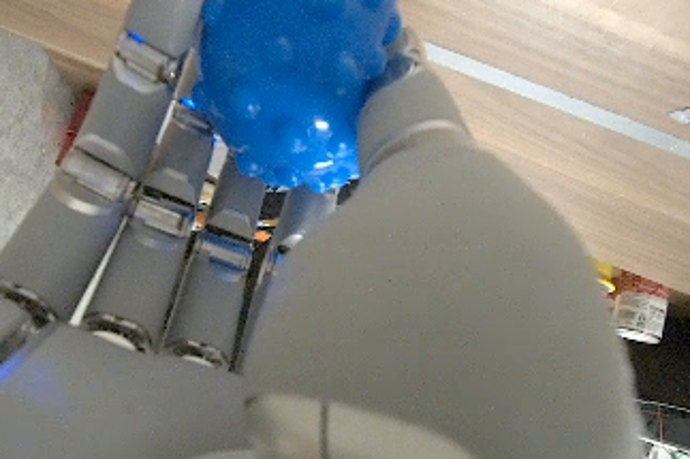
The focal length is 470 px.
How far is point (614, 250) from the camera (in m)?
0.567
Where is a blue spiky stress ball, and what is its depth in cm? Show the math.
Location: (302, 18)
Opposite edges: (203, 18), (381, 70)
Apparent size = sqrt((381 - 203)**2 + (70 - 18)**2) = 185 px
True size ~ 4.2 cm
Depth = focal length * true size / apparent size = 470 * 4.2 / 185 = 10.7 cm
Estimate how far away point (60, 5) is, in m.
0.457
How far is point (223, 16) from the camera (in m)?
0.106
